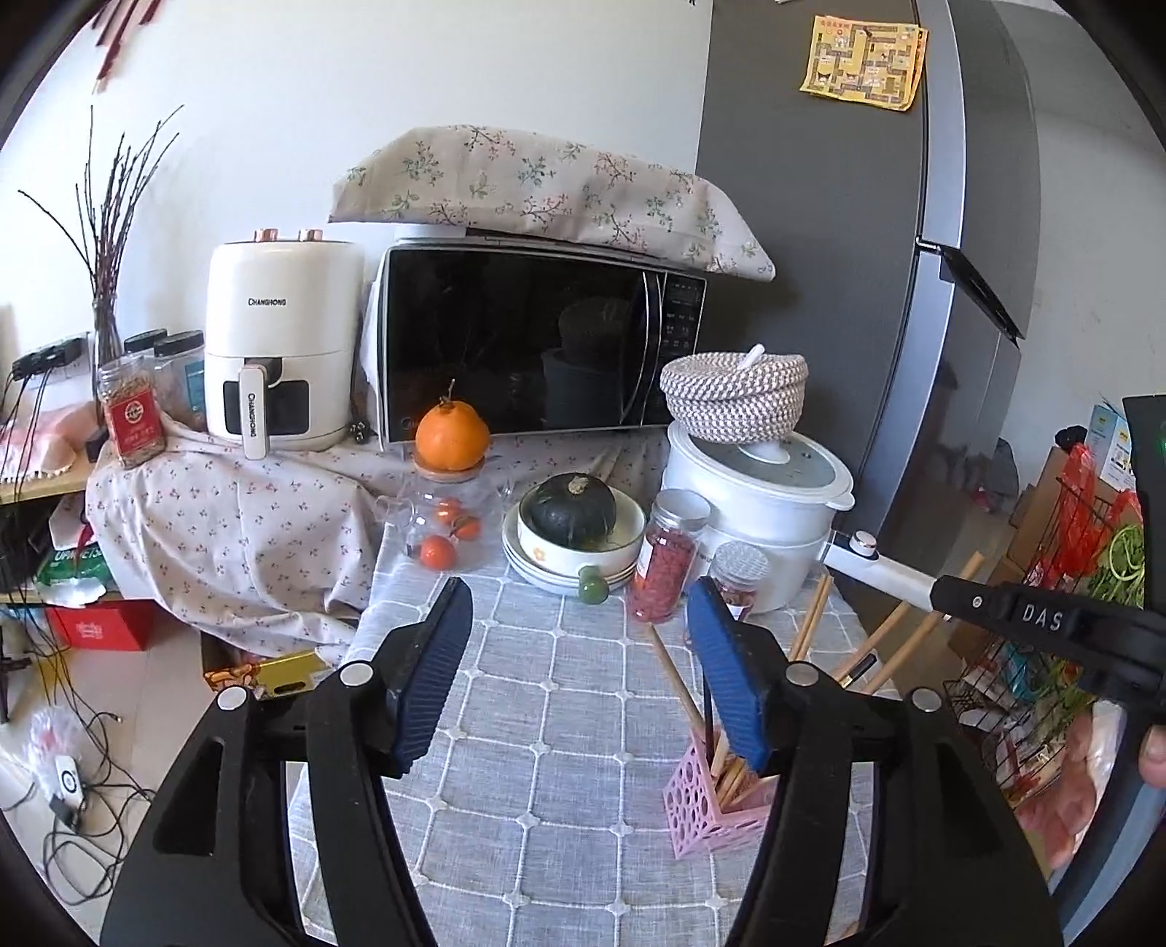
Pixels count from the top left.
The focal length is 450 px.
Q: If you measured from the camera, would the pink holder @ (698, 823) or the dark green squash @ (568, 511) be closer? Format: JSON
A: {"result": "pink holder"}
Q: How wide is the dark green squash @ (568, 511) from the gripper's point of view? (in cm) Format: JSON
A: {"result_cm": 10.5}
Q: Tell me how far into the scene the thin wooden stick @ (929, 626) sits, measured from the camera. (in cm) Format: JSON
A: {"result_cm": 18.1}
